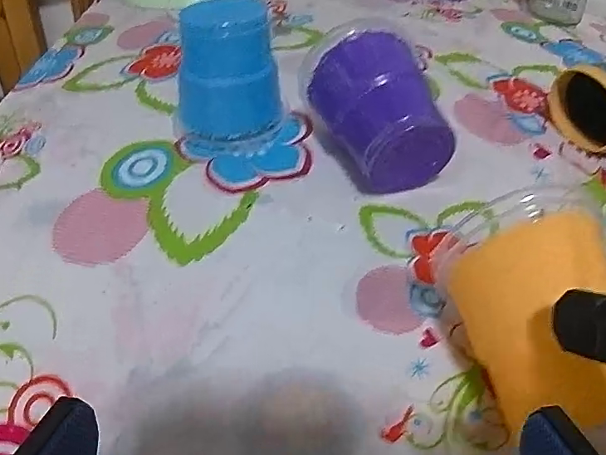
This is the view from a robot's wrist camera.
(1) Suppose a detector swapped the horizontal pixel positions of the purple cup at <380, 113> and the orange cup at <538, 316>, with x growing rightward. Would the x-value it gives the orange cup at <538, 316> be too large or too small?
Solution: too small
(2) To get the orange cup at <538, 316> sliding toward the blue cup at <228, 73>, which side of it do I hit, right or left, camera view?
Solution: right
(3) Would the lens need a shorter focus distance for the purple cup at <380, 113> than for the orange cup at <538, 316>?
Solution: no
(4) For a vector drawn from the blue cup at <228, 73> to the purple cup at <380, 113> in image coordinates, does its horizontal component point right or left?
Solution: right
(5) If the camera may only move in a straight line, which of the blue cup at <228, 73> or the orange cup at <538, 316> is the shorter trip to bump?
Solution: the orange cup
